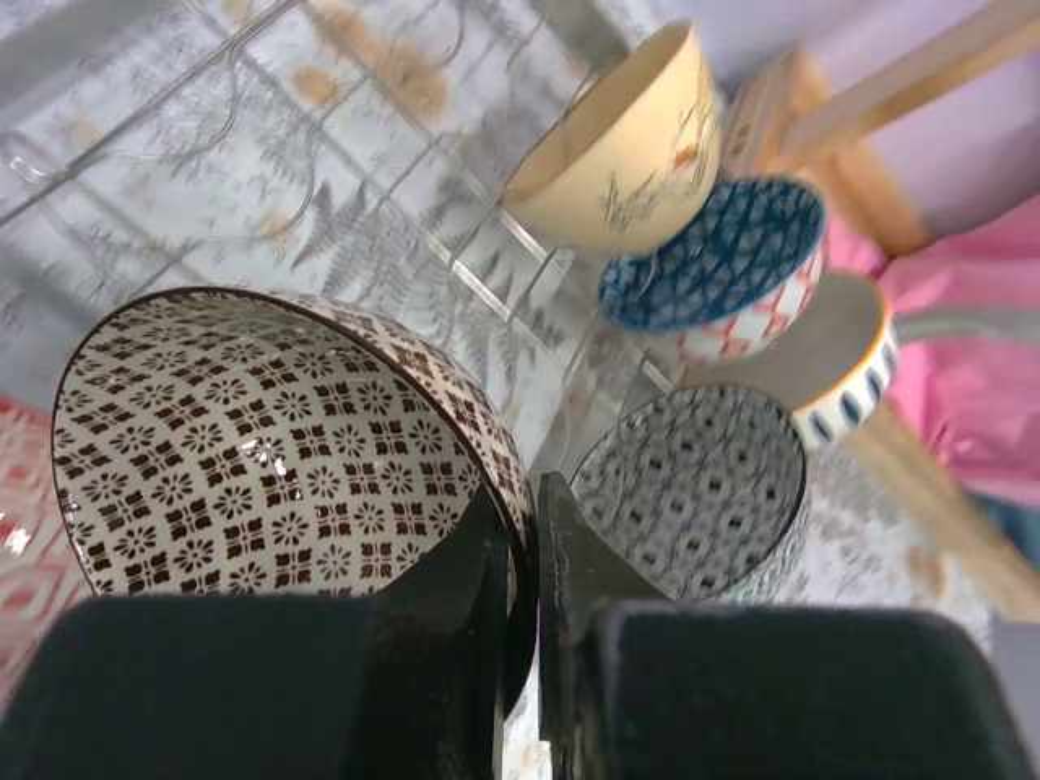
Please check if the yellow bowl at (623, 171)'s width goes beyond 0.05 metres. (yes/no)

yes

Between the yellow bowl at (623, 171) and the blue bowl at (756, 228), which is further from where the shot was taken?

The blue bowl is further.

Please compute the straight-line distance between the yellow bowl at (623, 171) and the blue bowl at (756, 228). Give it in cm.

About 13.1 centimetres, straight-line.

